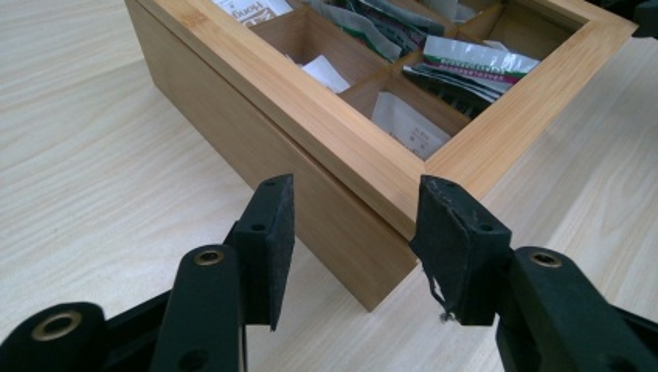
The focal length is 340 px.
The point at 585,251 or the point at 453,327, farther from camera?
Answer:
point at 585,251
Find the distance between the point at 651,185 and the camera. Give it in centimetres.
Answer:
26.2
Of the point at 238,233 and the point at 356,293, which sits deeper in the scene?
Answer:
point at 356,293
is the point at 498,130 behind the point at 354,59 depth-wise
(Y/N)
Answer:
N
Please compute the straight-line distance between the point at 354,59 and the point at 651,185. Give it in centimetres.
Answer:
25.6
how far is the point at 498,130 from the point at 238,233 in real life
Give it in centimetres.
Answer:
11.9
